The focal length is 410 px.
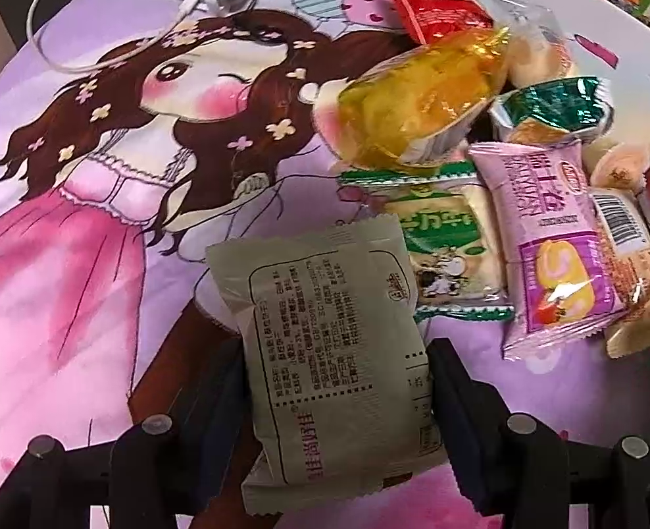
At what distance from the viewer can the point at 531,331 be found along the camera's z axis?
0.518ft

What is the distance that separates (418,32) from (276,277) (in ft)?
0.55

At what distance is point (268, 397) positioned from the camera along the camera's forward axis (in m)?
0.10

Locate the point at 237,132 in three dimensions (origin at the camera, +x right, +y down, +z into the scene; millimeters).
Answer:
(-45, -67, 194)

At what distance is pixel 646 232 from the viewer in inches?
6.19

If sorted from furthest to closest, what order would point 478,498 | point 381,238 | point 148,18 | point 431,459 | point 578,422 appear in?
point 148,18 > point 578,422 > point 381,238 > point 431,459 > point 478,498

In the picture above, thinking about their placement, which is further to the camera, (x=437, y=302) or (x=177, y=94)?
(x=177, y=94)

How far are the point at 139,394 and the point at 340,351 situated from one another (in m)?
0.10

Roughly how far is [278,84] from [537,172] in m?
0.14

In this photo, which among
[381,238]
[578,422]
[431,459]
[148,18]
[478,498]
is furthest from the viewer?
[148,18]

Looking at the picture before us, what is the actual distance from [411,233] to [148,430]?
123 millimetres

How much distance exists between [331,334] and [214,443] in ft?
0.14

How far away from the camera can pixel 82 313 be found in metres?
0.16

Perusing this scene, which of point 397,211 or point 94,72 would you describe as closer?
point 397,211

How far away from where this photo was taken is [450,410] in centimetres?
9.1

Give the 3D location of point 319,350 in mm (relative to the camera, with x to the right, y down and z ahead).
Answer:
(-2, 23, 105)

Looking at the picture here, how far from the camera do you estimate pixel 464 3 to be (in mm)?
201

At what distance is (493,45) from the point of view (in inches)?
6.34

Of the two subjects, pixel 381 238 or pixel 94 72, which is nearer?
pixel 381 238

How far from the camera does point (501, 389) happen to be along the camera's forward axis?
6.33 inches

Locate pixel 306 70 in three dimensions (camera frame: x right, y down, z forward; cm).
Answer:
(-1.1, -11.0, 21.2)

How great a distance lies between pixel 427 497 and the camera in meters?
0.14

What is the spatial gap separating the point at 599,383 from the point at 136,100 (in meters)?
0.29
